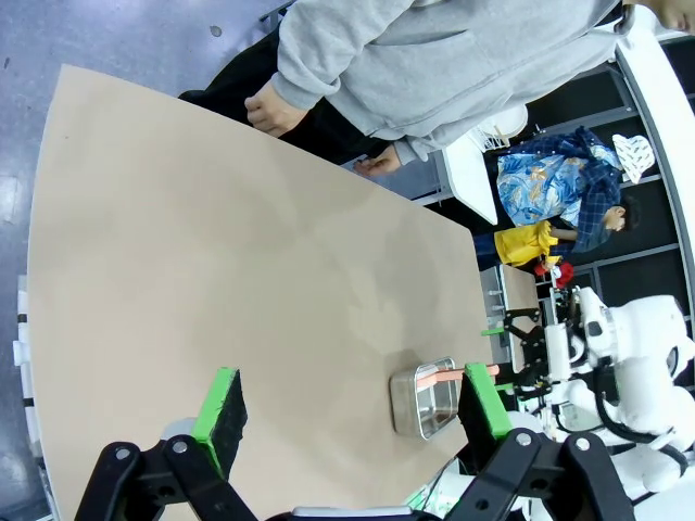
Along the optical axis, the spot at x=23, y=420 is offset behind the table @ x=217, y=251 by 32.4cm.
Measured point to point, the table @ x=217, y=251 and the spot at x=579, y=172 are 187.2cm apart.
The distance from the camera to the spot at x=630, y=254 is 316.3cm.
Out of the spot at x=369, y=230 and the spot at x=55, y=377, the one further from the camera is the spot at x=369, y=230.
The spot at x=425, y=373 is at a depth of 65.1cm.
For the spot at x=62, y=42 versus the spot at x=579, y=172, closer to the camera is the spot at x=62, y=42.
